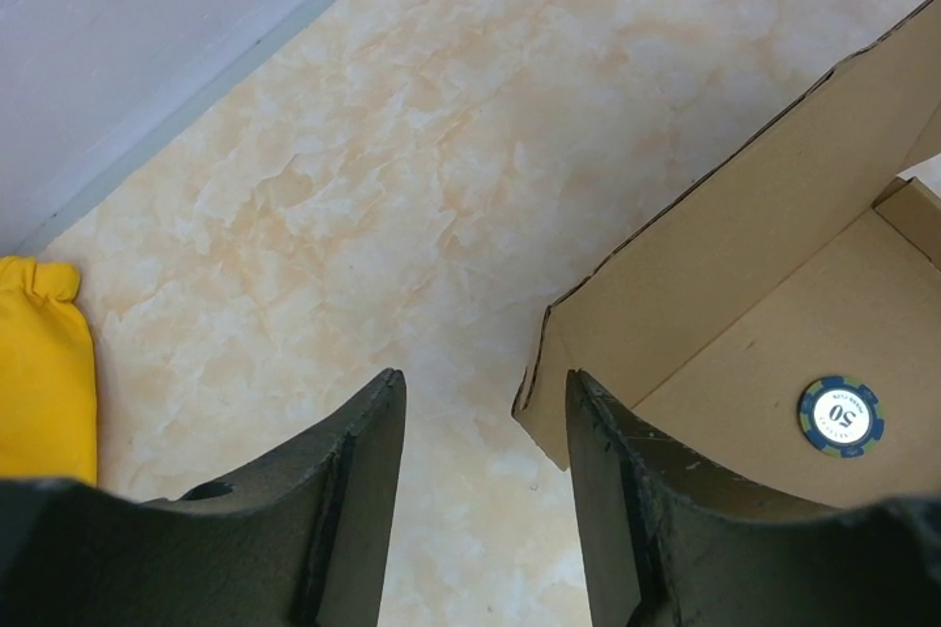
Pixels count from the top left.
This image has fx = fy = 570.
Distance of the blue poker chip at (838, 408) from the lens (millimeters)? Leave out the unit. 280
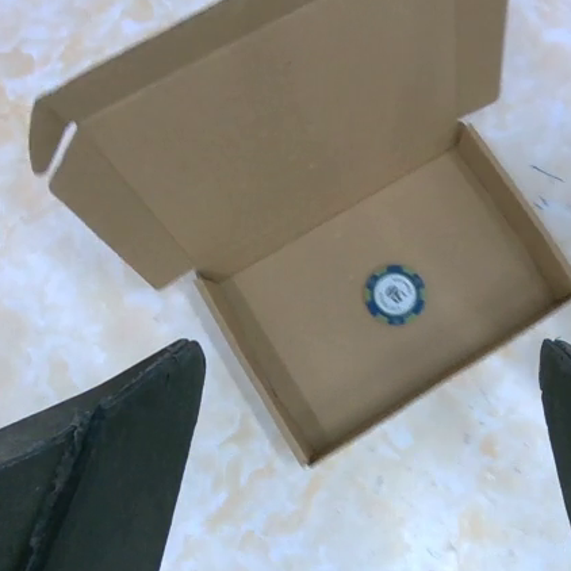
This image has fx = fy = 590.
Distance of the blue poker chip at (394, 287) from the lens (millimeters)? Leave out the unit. 386
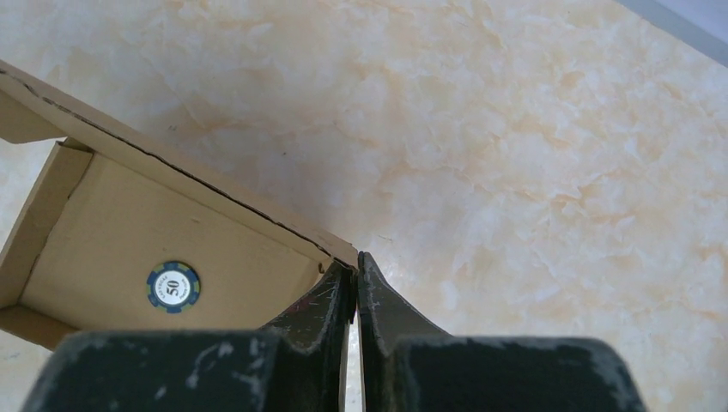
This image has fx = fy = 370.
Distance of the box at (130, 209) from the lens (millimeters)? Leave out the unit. 283
